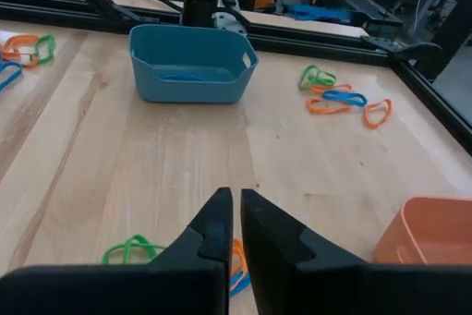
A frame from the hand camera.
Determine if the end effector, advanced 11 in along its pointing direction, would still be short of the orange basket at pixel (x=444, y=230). No
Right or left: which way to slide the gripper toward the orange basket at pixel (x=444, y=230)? Right
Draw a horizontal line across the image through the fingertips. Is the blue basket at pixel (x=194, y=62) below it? No
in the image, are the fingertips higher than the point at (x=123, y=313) Yes
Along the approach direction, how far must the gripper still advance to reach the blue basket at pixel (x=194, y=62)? 35.2 cm
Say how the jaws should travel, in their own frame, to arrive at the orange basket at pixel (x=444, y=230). Right by 19.8 cm, down by 10.2 cm, forward by 12.3 cm
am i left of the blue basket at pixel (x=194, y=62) No
